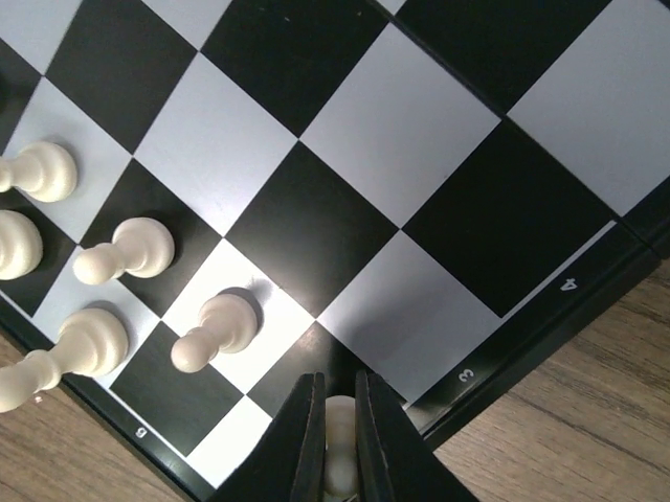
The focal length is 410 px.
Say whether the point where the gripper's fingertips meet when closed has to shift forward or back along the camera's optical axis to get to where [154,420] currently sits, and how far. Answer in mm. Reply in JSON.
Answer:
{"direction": "forward", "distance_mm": 26}

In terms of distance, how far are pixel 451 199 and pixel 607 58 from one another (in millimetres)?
40

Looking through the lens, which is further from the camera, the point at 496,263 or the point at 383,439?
the point at 496,263

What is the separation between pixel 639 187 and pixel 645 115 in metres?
0.014

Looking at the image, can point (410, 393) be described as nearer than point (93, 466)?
Yes

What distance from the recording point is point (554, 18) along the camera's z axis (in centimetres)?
8.0

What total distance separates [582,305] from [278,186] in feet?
0.244

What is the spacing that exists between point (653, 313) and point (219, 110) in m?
0.119

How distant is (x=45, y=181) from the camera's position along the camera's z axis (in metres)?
0.103

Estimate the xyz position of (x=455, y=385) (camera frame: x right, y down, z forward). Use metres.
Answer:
(0.030, 0.033, 0.100)

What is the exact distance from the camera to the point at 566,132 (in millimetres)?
83

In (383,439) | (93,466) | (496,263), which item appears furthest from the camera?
(93,466)

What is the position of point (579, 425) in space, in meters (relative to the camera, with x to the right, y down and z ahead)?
(0.068, 0.048, 0.112)

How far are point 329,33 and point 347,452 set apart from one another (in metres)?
0.089

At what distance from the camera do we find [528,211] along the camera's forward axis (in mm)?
88

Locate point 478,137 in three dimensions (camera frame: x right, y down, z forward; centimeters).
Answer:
(3.1, -2.4, 8.7)

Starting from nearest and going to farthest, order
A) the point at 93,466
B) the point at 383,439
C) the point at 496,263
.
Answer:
the point at 383,439
the point at 496,263
the point at 93,466

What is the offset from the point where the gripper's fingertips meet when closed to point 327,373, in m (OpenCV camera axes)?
(-0.003, -0.002, 0.011)

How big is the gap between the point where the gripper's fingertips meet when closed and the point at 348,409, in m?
0.006

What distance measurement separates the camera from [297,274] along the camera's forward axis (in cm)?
10.2

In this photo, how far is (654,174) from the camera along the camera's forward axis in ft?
0.269

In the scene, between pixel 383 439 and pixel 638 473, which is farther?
pixel 638 473

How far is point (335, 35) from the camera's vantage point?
88mm

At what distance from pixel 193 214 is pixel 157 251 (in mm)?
13

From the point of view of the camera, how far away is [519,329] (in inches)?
3.71

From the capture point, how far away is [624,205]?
3.32 inches

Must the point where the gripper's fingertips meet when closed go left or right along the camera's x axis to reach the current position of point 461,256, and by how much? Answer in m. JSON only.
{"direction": "right", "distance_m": 0.028}
